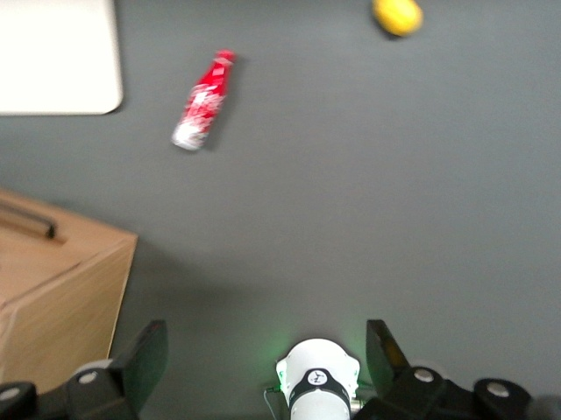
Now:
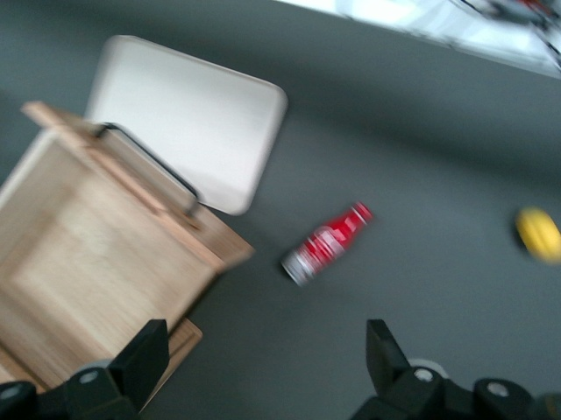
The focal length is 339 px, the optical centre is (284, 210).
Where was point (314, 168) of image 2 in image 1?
[167, 34]
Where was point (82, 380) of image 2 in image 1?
on the gripper
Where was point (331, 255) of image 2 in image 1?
[214, 109]
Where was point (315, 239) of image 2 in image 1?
[191, 103]
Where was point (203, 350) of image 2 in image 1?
[144, 251]
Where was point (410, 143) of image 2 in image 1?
out of view
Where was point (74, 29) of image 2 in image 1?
out of view
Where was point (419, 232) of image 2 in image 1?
[290, 59]
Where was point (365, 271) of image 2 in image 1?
[255, 118]
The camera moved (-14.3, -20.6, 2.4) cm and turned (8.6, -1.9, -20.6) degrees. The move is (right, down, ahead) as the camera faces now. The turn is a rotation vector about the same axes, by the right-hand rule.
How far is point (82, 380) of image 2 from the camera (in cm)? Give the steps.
Same point in image 1: it moves with the camera, so can't triangulate
Depth by eye ≈ 9.7 cm
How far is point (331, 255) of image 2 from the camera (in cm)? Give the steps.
Same point in image 1: (214, 109)
Lens distortion: small
Corrected for the turn = (214, 109) rotated by (-8.6, 1.9, 20.6) degrees = (257, 146)
Disparity in y = 146 − 255 = -109 px
Pixels from centre = 146 − 210 = -64 px
Depth = (focal length × move down − pixels from centre × move ahead) ÷ disparity = (339 × (-20.6) − (-64) × 2.4) ÷ (-109) = (-6983.4 − (-153.6)) ÷ (-109) = -6829.8 ÷ (-109) = 62.7 cm
